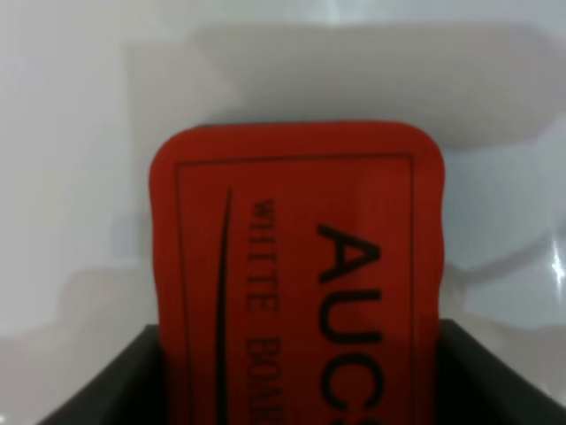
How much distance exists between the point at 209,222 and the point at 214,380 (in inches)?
1.22

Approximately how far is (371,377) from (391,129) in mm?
48

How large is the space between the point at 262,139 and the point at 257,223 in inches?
0.62

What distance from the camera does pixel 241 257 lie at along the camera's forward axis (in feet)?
0.333

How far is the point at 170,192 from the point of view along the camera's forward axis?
100 mm

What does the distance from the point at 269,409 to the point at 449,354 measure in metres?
0.036

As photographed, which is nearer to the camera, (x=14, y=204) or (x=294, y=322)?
(x=294, y=322)

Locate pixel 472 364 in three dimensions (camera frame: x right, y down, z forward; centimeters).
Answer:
(3.4, 2.6, 9.5)

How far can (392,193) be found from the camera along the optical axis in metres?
0.101

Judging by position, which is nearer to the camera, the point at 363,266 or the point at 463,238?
the point at 363,266

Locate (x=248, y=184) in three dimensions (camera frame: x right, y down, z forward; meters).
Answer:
(-0.006, -0.006, 0.100)

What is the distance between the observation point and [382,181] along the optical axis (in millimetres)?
100

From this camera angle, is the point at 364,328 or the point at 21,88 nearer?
the point at 364,328

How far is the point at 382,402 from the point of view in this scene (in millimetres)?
105

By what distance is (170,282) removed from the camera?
4.02 inches

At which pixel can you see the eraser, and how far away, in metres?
(296, 266), 0.102 metres

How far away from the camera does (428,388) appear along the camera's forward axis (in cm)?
10.6

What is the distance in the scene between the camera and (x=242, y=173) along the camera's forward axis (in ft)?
0.327
